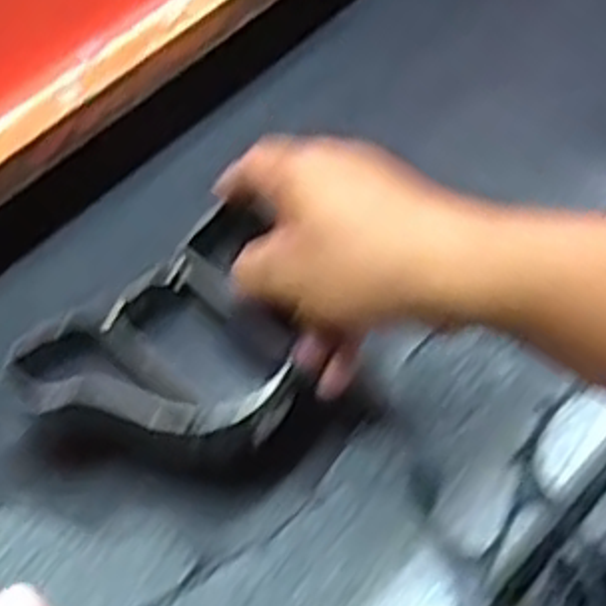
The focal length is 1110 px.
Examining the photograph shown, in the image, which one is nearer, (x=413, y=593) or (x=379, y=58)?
(x=413, y=593)

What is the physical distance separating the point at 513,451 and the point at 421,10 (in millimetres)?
351

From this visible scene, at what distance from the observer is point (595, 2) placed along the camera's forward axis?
692mm

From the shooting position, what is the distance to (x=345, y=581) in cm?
45.1

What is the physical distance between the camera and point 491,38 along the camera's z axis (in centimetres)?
69.6

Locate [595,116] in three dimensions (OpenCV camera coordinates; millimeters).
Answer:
(165, -105, 642)

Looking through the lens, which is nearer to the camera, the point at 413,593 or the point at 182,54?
the point at 413,593

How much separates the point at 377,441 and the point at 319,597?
0.257ft

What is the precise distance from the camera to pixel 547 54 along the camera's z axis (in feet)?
2.225

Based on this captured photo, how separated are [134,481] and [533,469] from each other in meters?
0.171

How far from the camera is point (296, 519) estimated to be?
18.43 inches

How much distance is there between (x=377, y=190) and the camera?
41.9 centimetres

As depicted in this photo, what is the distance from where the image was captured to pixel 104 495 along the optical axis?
472mm

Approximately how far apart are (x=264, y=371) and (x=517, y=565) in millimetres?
131

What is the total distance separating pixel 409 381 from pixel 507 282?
0.432 ft

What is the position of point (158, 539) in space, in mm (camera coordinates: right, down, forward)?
(-61, 99, 460)

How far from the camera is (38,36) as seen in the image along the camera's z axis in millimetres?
518

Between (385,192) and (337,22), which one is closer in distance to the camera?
(385,192)

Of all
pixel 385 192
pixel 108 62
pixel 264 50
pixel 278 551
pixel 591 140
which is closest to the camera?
pixel 385 192

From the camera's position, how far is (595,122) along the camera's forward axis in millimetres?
637

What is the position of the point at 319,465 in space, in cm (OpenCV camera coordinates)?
(0.7, 7.1, 48.4)

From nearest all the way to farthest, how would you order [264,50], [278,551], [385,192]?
1. [385,192]
2. [278,551]
3. [264,50]

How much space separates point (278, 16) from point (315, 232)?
0.998 ft
